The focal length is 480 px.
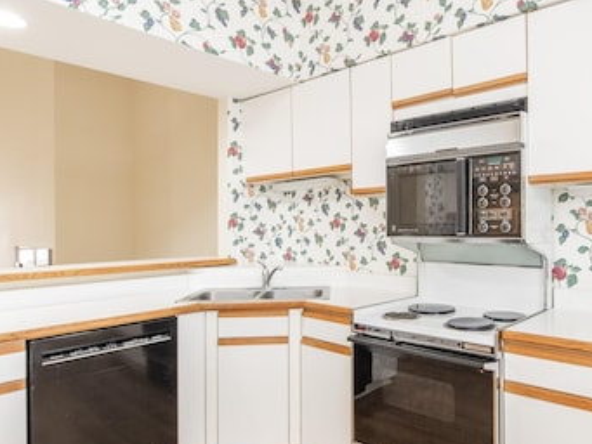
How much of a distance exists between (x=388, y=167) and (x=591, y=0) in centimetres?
113

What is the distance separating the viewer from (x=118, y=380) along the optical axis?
2287 millimetres

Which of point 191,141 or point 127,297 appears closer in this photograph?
point 127,297

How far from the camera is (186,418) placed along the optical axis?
2597 mm

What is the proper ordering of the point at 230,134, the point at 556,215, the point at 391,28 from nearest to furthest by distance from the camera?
the point at 556,215
the point at 391,28
the point at 230,134

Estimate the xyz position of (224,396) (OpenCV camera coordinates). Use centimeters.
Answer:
(-35, 94, 266)

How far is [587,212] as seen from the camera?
6.47ft

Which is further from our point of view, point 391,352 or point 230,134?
point 230,134

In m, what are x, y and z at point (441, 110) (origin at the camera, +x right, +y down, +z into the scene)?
(0.73, -0.55, 2.26)

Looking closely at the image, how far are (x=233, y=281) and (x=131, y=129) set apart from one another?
3.07 meters

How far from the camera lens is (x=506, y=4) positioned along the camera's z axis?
6.69 feet

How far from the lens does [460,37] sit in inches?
85.8

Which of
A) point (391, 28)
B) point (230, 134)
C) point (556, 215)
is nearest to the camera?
point (556, 215)

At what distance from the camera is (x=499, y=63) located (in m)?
2.01

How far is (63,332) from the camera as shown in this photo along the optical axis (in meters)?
2.16

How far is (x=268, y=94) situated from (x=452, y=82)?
146 cm

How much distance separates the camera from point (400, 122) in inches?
95.8

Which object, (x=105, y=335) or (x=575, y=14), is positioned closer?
(x=575, y=14)

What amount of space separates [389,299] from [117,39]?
1.87 metres

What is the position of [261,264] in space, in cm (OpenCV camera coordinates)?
(-21, 31, 353)

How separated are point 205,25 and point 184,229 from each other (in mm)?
2496

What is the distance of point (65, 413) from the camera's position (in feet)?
7.07

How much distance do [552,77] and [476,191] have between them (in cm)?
57
